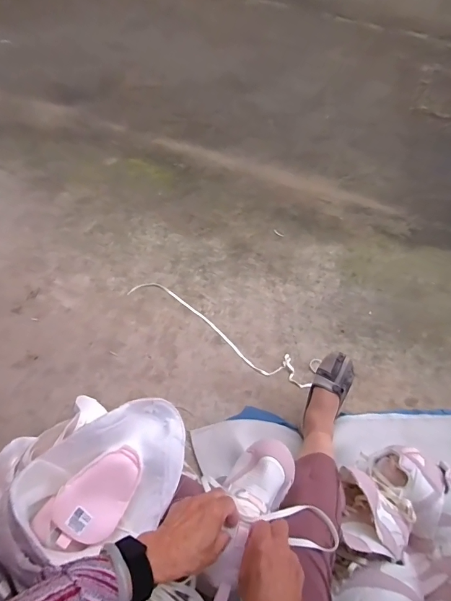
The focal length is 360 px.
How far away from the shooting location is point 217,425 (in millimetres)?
916

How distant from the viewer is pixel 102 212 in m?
1.462

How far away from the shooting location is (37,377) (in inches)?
39.42

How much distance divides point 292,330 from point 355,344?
7.88 inches

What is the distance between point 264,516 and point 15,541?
1.003 ft

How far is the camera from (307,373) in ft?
3.455

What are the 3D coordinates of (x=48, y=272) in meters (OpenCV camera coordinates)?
(-0.608, -0.097, 1.249)

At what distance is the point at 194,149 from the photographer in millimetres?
1809

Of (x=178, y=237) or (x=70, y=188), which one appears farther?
(x=70, y=188)

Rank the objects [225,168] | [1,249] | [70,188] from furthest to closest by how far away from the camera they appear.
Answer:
[225,168] → [70,188] → [1,249]

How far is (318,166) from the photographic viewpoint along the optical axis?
185.9 centimetres

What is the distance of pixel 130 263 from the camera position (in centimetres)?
129.2

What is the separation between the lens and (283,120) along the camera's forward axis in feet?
7.238

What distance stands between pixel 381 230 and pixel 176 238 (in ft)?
2.794

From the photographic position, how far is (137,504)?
501 mm

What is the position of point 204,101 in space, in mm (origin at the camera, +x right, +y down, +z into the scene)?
(-130, -1212, 2225)

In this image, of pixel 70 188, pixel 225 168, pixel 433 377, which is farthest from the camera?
pixel 225 168

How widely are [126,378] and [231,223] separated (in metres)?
0.735

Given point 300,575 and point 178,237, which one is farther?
point 178,237

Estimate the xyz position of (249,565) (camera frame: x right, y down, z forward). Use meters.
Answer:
(0.027, 0.304, 0.418)

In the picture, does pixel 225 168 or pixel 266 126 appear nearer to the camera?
pixel 225 168

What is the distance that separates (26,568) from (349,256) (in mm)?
1298

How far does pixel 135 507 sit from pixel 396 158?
84.16 inches
